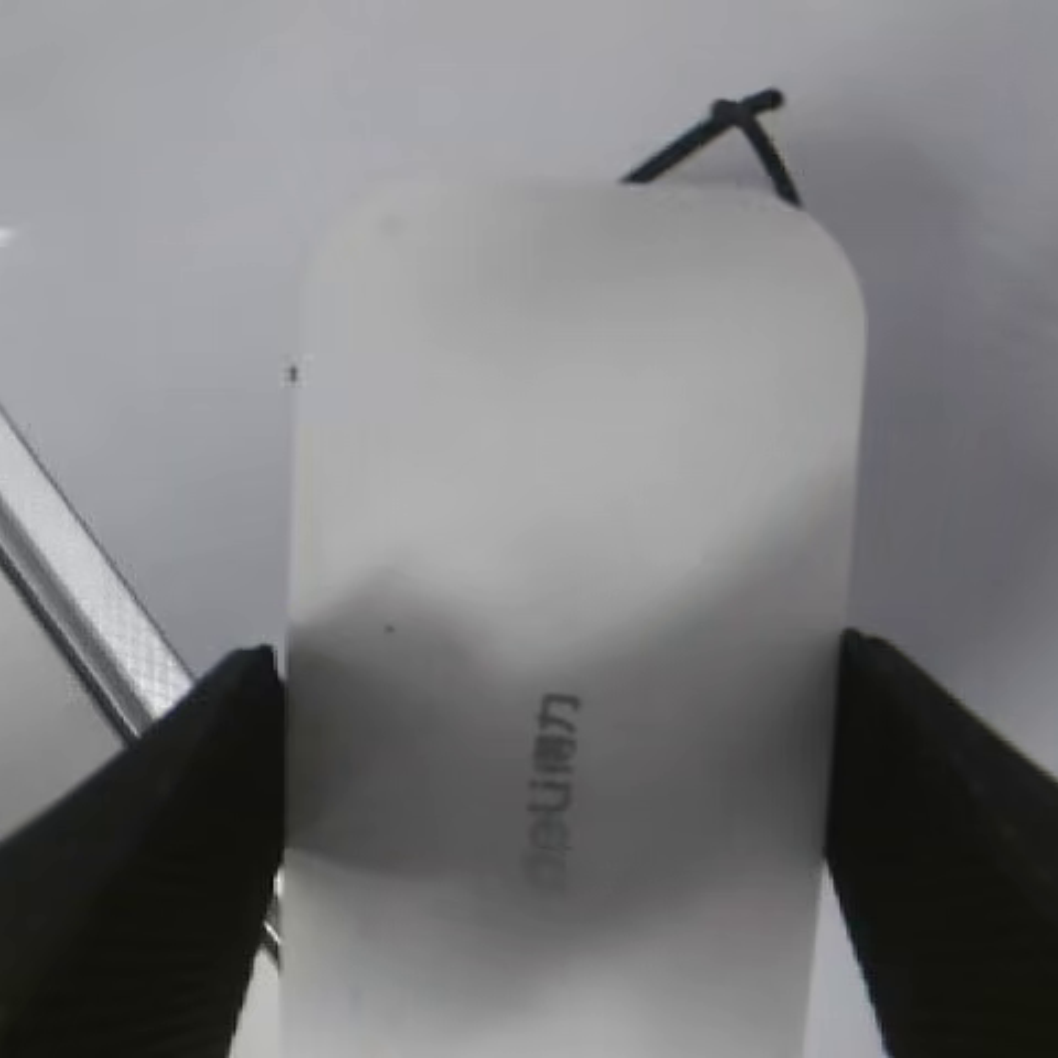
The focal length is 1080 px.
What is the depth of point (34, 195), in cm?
24.1
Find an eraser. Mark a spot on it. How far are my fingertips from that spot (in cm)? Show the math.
Where the fingertips would meet: pixel (554, 715), depth ≈ 12.1 cm
Eraser: pixel (571, 552), depth ≈ 10.9 cm
Forward = object depth − fingertip depth = 10.9 − 12.1 = -1.2 cm
Right of the fingertips ≈ 0.2 cm
Down from the fingertips ≈ -1.9 cm
Straight-line distance = √(forward² + right² + down²) = √((-1.2)² + 0.2² + (-1.9)²) = 2.3 cm
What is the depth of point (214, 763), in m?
0.09
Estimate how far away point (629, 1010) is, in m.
0.11
